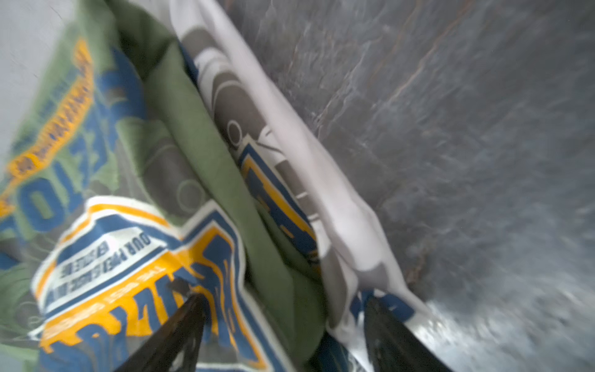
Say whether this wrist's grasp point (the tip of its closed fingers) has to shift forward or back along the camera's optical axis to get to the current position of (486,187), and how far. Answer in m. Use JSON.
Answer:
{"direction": "back", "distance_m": 0.017}

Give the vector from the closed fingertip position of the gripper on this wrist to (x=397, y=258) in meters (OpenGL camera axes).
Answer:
(0.053, 0.018, -0.004)

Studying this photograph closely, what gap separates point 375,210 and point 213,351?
91mm

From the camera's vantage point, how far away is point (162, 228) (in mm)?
82

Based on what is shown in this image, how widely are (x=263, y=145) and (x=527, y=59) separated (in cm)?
8.9

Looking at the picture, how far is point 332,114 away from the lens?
99 millimetres

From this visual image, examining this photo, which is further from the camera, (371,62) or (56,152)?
(56,152)

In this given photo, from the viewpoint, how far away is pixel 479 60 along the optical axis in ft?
0.232

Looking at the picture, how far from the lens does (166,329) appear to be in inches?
2.82

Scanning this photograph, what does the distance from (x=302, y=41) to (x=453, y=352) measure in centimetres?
15.1

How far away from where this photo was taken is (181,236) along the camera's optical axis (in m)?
0.079

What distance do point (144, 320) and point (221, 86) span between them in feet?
0.341

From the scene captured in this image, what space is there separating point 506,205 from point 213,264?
0.110m

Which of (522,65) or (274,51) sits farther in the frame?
(274,51)

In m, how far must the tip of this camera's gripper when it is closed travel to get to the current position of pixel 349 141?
0.076

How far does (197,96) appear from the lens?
0.288 ft

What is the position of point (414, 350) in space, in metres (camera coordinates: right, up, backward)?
(0.039, -0.046, -0.063)

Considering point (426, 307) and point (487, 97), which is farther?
point (426, 307)

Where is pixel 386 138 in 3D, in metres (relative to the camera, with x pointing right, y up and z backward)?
(0.043, 0.019, -0.090)

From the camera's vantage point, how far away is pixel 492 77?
7.0cm

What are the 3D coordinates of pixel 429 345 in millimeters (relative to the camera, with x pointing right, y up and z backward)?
(68, -71, -98)

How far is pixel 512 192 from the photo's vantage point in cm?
7.3

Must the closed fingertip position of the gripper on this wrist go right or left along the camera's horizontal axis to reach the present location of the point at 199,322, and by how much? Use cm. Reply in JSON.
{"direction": "left", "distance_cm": 3.4}

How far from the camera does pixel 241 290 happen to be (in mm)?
75
